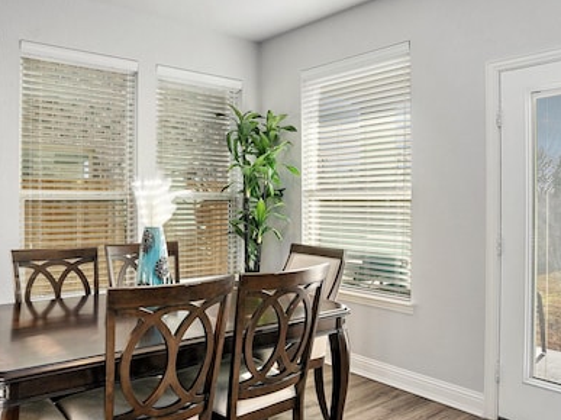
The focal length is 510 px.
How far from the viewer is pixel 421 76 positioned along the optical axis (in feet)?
11.8

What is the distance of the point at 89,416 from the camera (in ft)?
6.15

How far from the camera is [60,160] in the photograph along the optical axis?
11.8 feet

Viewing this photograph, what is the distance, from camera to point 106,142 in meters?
3.83

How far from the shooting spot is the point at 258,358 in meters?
2.60

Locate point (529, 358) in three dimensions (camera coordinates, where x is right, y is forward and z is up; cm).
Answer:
(141, 311, -84)

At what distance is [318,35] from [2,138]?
102 inches

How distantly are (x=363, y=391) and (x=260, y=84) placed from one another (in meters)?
2.83

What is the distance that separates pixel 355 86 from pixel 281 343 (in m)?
2.49

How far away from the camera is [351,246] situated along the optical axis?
13.6ft

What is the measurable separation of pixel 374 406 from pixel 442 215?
4.32ft

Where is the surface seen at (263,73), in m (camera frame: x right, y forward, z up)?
(-0.17, 4.83, 1.30)

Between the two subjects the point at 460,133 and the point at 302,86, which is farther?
the point at 302,86

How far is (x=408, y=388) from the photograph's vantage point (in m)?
3.69

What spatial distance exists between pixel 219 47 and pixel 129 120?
1135 millimetres

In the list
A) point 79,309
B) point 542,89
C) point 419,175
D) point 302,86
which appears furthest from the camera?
point 302,86

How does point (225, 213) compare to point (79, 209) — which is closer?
point (79, 209)

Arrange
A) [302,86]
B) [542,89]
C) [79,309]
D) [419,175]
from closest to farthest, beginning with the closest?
[79,309]
[542,89]
[419,175]
[302,86]

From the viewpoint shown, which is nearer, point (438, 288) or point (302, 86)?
point (438, 288)

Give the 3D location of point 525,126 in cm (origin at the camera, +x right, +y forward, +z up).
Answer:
(139, 308, 48)

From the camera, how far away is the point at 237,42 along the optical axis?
15.3 feet

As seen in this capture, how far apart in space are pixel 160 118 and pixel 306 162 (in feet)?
4.29

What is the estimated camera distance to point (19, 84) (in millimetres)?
3329
